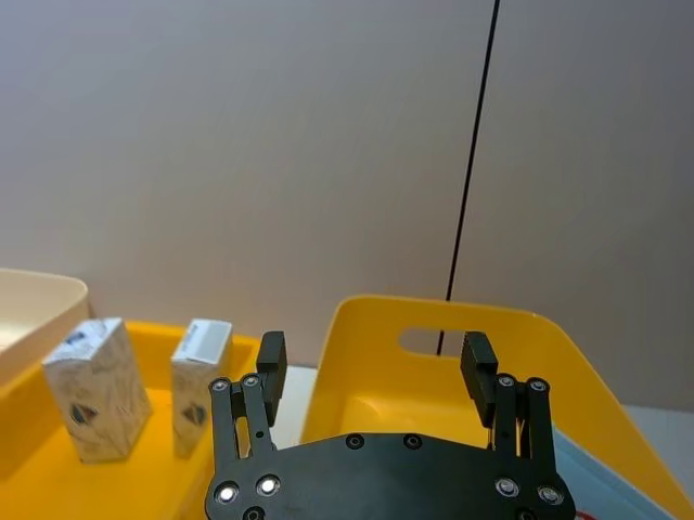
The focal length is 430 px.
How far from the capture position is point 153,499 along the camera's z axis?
0.32 metres

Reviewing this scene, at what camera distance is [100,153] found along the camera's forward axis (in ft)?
1.40

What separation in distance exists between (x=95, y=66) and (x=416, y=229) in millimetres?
341

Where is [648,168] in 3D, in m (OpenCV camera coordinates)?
(0.266, -0.082, 0.375)

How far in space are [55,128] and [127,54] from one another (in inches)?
4.39

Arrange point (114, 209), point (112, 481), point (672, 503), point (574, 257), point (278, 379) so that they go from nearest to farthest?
point (278, 379)
point (672, 503)
point (112, 481)
point (574, 257)
point (114, 209)

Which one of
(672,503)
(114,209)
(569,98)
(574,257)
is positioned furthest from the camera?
(114,209)

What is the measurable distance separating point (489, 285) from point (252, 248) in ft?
0.81

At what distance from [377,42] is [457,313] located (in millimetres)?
254

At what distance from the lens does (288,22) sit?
0.37 meters

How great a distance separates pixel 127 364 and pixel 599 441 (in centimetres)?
37.3

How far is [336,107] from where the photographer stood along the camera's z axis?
38.7cm

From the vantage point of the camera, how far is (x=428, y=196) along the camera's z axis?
40.8cm

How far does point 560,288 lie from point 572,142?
0.469 ft

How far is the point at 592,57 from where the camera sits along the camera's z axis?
1.148 feet

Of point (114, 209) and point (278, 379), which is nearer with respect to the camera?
point (278, 379)

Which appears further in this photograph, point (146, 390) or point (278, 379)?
point (146, 390)

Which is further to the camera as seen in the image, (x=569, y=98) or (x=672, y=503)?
(x=569, y=98)

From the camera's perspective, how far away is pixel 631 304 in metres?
0.42

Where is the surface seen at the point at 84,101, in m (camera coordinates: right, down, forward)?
(-0.257, -0.155, 0.410)

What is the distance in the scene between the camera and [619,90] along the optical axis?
35.6cm

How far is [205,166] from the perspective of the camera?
1.380 feet

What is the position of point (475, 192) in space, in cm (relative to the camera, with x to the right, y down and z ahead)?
(11.9, -6.4, 40.1)
